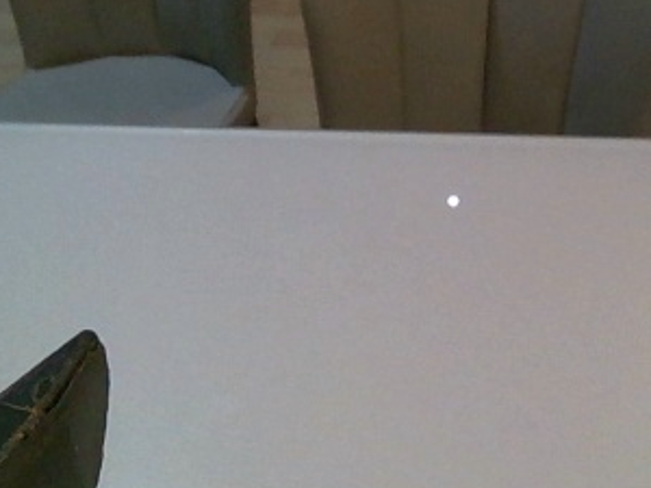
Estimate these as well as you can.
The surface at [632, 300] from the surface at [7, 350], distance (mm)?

442 mm

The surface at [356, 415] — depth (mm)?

That's 551 mm.

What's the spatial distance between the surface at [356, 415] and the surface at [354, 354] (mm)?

About 55 mm.

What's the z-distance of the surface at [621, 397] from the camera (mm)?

It's 549 mm away.

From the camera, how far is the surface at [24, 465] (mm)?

Approximately 84 mm.

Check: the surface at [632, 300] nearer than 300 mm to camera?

No.

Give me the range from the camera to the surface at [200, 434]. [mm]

The depth is 545 mm.

